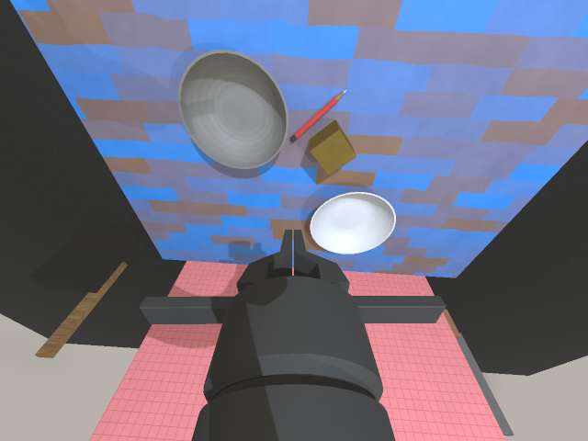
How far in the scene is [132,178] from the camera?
409 millimetres

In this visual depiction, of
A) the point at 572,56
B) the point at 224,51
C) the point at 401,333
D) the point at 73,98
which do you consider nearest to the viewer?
the point at 224,51

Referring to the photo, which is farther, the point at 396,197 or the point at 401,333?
the point at 401,333

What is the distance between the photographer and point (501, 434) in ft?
1.413

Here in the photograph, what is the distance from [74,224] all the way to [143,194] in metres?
2.145

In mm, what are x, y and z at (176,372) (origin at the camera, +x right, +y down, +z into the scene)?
(-274, 355, 488)

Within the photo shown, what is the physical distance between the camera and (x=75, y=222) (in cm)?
182.3

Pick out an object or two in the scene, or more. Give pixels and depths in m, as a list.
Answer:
- cube [332, 148]: 0.300 m
- bowl [233, 109]: 0.315 m
- pen [316, 117]: 0.312 m

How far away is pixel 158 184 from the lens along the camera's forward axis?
0.415m

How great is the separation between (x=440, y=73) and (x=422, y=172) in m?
0.148

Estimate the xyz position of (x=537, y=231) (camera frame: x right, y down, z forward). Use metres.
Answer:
(1.900, 0.082, 1.627)

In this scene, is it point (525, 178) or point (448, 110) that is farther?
point (525, 178)

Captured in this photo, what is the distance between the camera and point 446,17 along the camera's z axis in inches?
9.58

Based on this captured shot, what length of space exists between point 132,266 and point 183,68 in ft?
8.471

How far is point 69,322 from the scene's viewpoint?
1.703 meters

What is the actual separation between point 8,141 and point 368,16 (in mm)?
2251

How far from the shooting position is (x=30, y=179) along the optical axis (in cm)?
154.6

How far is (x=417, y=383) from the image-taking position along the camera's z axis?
490mm
